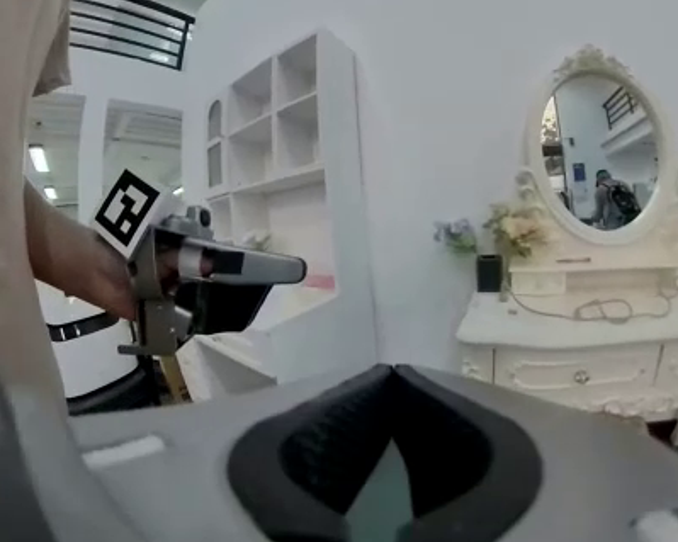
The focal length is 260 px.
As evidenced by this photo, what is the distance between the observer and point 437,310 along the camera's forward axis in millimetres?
1120

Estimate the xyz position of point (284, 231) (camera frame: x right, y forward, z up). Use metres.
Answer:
(-0.336, 1.577, 0.234)

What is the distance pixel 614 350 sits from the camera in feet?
1.24

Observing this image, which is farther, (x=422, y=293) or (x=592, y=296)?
(x=422, y=293)

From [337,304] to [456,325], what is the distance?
0.54 metres

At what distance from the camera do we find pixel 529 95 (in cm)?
67.6

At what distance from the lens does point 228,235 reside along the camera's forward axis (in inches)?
65.90

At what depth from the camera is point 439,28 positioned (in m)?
0.80

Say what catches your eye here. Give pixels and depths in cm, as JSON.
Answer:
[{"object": "table", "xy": [621, 340], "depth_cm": 36.4}]

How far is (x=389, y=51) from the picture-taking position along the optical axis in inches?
38.20

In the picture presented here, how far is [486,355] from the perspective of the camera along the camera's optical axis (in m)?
0.56

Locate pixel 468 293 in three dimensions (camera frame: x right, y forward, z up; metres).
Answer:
(0.548, 1.013, -0.106)

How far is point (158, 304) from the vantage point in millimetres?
200

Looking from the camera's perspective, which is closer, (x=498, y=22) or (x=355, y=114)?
(x=498, y=22)

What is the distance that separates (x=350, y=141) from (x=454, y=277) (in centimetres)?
80.1

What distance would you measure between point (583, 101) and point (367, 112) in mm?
973

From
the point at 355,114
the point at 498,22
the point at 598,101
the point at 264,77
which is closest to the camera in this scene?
the point at 598,101

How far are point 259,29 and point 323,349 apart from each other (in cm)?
223.2
